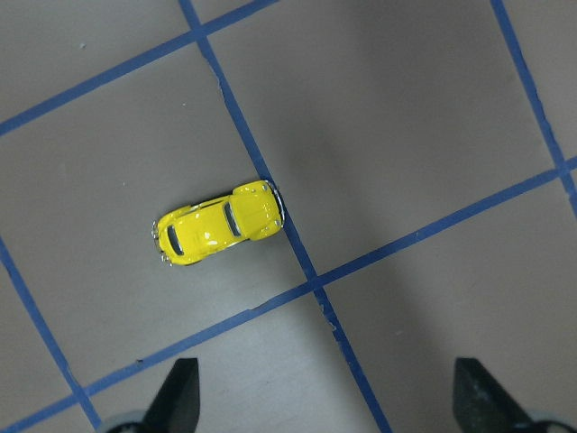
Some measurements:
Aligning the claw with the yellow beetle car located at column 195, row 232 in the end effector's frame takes 90mm left and 27mm up.
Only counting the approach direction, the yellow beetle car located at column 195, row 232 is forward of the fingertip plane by 179mm.
